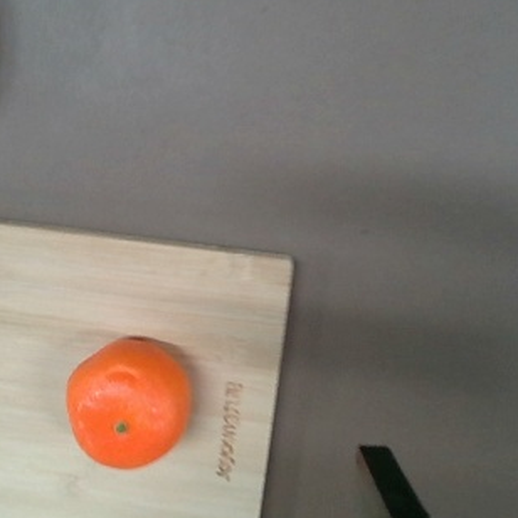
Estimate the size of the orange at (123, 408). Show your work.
True size ≈ 7.3 cm
Opposite edges: (82, 449), (173, 359)
Apparent size = sqrt((173 - 82)^2 + (449 - 359)^2) = 128 px
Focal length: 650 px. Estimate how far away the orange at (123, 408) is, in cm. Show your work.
Distance = focal length * true size / apparent size = 650 * 7.3 / 128 = 37.1 cm
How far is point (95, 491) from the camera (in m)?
0.45
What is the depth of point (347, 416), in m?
0.43
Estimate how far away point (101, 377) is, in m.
0.37
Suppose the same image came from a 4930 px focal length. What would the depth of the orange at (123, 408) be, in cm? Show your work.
Distance = focal length * true size / apparent size = 4930 * 7.3 / 128 = 281.2 cm
